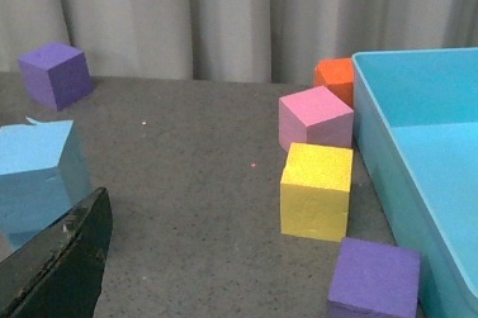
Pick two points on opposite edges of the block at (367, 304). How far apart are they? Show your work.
Actual size: about 5.8 cm
Edge pixels: (327, 301), (417, 308)
Size in the image = sqrt((417 - 327)^2 + (308 - 301)^2) = 90 px
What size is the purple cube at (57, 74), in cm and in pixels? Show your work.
Actual size: about 8.2 cm
Edge pixels: (25, 86), (86, 65)
Size in the image = sqrt((86 - 25)^2 + (86 - 65)^2) = 65 px
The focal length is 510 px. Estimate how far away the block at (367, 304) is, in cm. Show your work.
Depth = focal length * actual size / size in the image = 510 * 5.8 / 90 = 32.9 cm
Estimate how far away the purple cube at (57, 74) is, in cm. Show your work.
Depth = focal length * actual size / size in the image = 510 * 8.2 / 65 = 64.3 cm
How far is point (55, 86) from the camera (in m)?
0.625
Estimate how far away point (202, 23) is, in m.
0.706
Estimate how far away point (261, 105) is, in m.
0.654
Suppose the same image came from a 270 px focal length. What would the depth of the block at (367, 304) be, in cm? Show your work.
Depth = focal length * actual size / size in the image = 270 * 5.8 / 90 = 17.4 cm
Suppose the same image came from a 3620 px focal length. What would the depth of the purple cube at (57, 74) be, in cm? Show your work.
Depth = focal length * actual size / size in the image = 3620 * 8.2 / 65 = 456.7 cm
